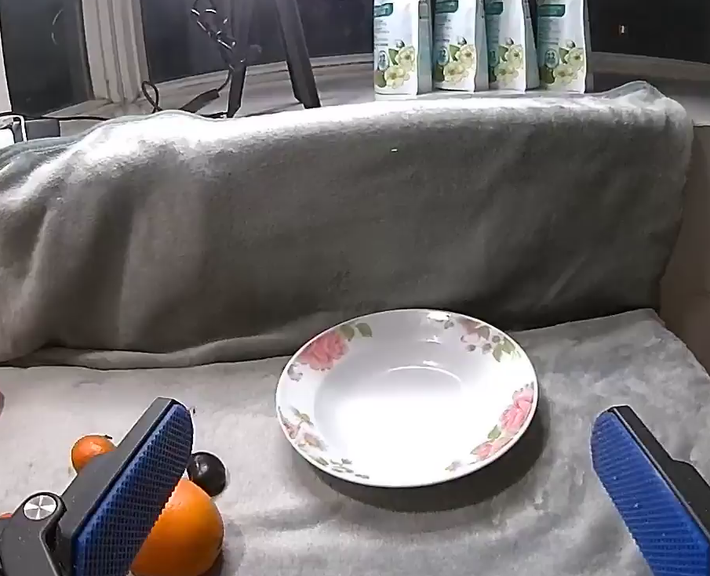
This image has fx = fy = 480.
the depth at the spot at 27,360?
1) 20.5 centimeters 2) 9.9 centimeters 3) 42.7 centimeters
3) 42.7 centimeters
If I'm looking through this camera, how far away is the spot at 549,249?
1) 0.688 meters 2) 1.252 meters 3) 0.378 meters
3) 0.378 meters
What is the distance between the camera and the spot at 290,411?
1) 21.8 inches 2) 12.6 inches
2) 12.6 inches
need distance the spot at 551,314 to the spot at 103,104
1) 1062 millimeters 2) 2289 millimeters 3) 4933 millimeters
1) 1062 millimeters
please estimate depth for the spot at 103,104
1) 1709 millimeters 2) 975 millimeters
2) 975 millimeters
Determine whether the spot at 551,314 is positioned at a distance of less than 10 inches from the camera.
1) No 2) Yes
1) No
